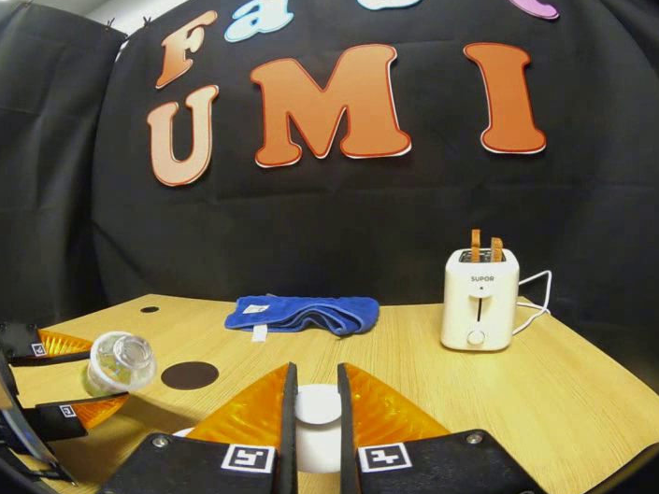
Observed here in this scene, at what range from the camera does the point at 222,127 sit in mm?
670

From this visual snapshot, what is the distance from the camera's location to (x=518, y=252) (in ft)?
1.698

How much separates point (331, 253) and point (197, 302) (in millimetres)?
421

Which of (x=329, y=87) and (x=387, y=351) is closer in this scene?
(x=387, y=351)

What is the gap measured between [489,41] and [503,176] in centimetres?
33.9

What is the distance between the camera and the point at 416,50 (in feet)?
1.574

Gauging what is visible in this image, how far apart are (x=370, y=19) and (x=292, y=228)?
23.95 inches

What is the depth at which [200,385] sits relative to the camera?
0.360 metres

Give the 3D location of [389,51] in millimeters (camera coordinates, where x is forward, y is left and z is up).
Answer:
(501, -136, 469)

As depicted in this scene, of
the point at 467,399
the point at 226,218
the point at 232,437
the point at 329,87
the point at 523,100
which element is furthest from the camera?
the point at 226,218

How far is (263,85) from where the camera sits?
0.617 metres

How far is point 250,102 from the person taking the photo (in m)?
0.637

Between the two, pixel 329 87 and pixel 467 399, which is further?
pixel 329 87

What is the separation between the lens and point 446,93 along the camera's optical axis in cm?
48.4

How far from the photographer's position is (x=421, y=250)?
596 millimetres

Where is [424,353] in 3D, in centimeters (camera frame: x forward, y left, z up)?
(42.2, -14.9, -18.8)

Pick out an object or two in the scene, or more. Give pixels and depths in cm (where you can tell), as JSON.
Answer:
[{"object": "bottle", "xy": [121, 362]}, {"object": "teacup lid", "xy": [318, 418]}, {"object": "dark round coaster", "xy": [189, 374], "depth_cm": 38.7}, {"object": "wooden table", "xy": [553, 395]}, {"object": "cream toaster", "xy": [480, 299], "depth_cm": 36.9}, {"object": "folded blue cloth", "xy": [301, 313], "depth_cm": 57.6}]

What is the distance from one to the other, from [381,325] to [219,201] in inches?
20.10
